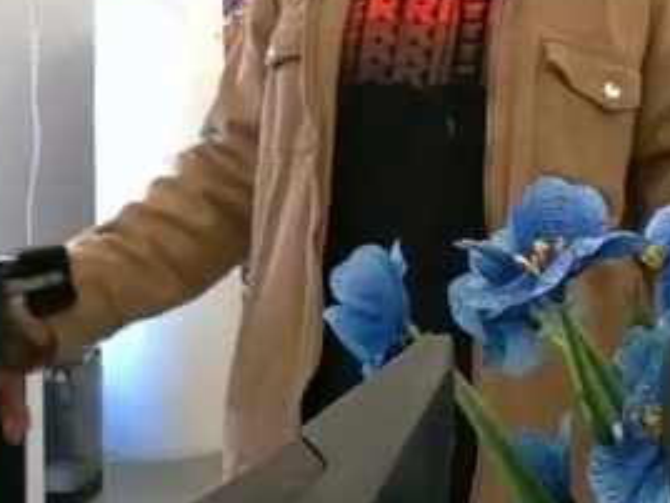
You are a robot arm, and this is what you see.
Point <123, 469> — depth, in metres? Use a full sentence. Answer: From where the picture was taken, point <123, 469> is about 3.66 m away.
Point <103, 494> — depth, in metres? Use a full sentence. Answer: From where the picture was taken, point <103, 494> is about 3.44 m away.
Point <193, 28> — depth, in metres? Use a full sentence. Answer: From where the picture was taken, point <193, 28> is about 3.51 m away.
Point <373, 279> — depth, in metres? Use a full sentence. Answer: From where the picture was taken, point <373, 279> is about 0.20 m away.
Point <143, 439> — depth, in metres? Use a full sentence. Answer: From where the picture was taken, point <143, 439> is about 3.69 m away.
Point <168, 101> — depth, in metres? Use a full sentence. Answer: From where the picture was taken, point <168, 101> is about 3.55 m away.
